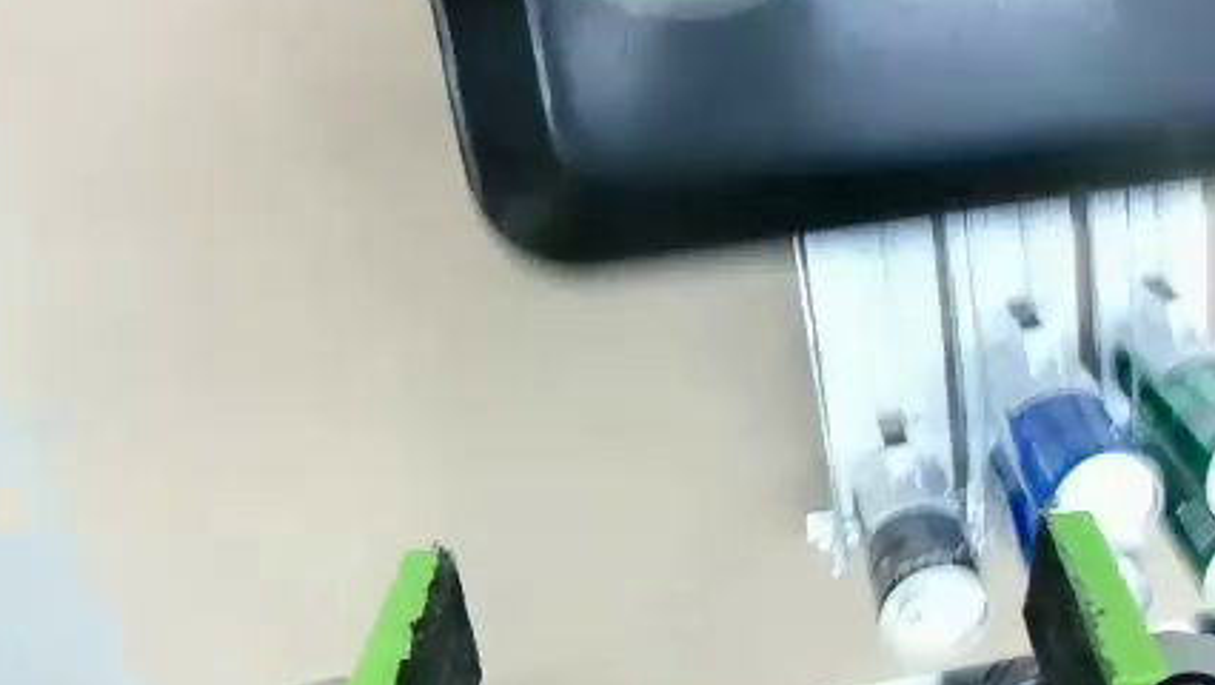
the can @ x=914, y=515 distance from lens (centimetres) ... 46.9
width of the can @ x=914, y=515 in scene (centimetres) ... 5.0
